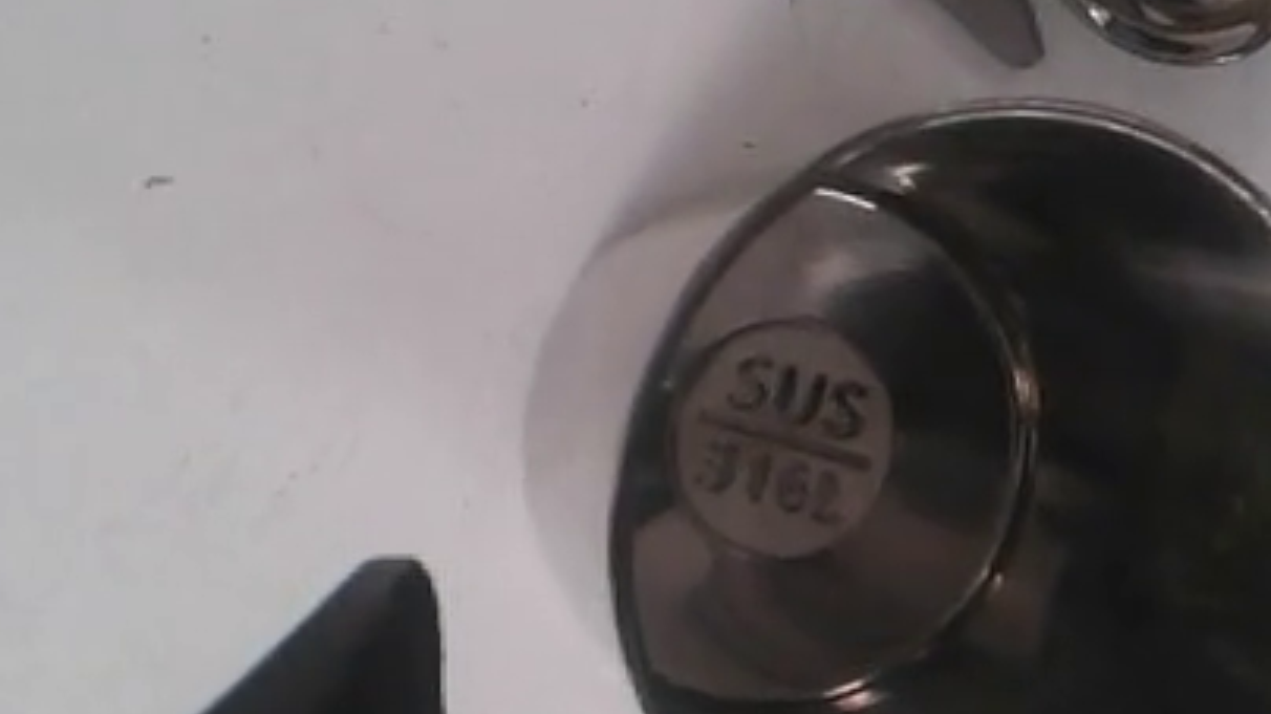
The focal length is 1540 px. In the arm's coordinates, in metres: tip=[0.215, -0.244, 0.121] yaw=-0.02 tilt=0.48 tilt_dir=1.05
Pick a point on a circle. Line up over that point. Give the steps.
Circle: at (781, 419)
Where the gripper would land: (572, 535)
Error right in the picture ≈ 0.033 m
Error up in the picture ≈ 0.015 m
Picture right, in the arm's axes = (cos(yaw), sin(yaw)) = (cos(-0.02), sin(-0.02)) = (1.000, -0.020)
Picture up, in the arm's axes = (-sin(yaw), cos(yaw)) = (0.020, 1.000)
Move = error right × picture right + error up × picture up = 0.033 × (1.000, -0.020) + 0.015 × (0.020, 1.000) = (0.033, 0.014) m
Target = tip + move = (0.215, -0.244) + (0.033, 0.014) = (0.248, -0.230) m
Distance to move = √(0.033² + 0.014²) = 0.036 m
Already lined up (within 0.02 m)? 0.036 ≥ 0.02, so no
